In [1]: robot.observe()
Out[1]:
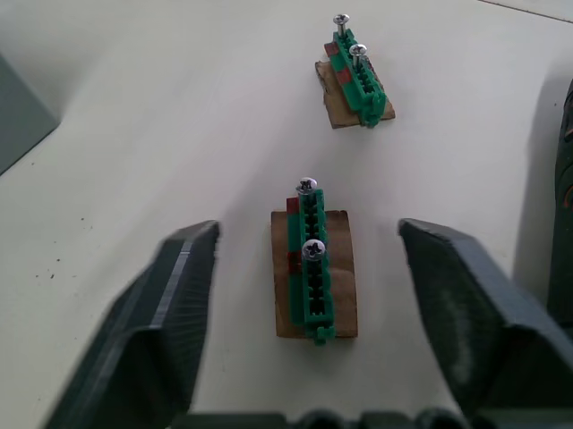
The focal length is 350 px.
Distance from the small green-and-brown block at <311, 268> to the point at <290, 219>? 21 mm.
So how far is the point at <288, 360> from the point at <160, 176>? 83 mm.
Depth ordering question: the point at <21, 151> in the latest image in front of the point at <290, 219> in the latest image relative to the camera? No.
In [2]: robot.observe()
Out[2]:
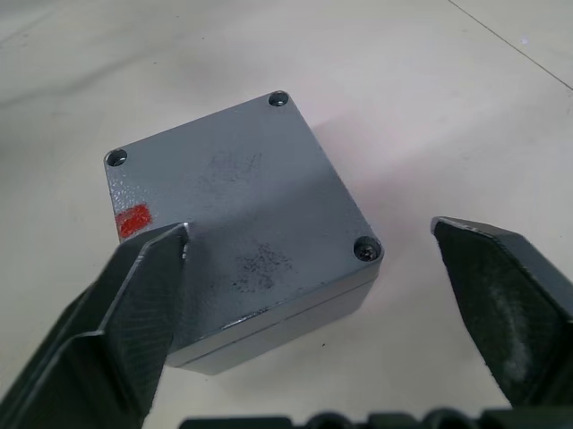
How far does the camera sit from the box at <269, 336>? 115 mm.
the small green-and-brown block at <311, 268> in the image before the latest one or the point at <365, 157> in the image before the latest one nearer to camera The small green-and-brown block at <311, 268> in the image before the latest one.
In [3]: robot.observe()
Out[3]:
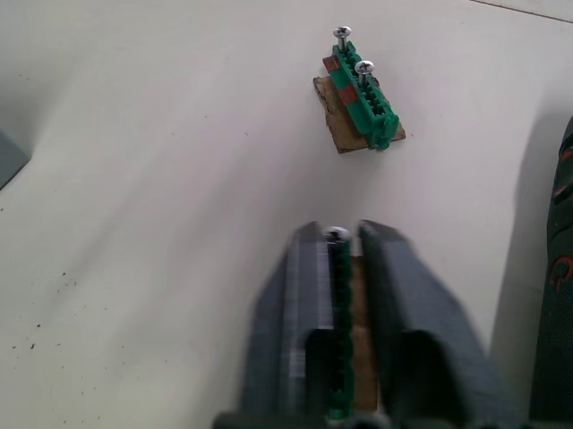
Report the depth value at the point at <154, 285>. 108 mm.
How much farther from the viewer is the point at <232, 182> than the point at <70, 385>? 29 mm.
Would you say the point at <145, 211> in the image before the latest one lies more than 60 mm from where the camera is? Yes.
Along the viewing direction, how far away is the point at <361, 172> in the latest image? 126 mm.
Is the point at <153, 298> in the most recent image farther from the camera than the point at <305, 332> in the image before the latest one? No.
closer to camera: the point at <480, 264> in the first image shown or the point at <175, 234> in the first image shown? The point at <480, 264> in the first image shown.
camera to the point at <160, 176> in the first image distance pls 136 mm.
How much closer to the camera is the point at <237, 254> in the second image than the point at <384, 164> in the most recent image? 27 mm.
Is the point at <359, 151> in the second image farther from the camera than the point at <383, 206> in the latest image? Yes.
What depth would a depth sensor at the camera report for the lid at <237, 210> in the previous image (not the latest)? 107 mm.
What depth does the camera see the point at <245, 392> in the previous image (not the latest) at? 127 mm.
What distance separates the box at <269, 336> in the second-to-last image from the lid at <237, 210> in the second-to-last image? 43 mm.
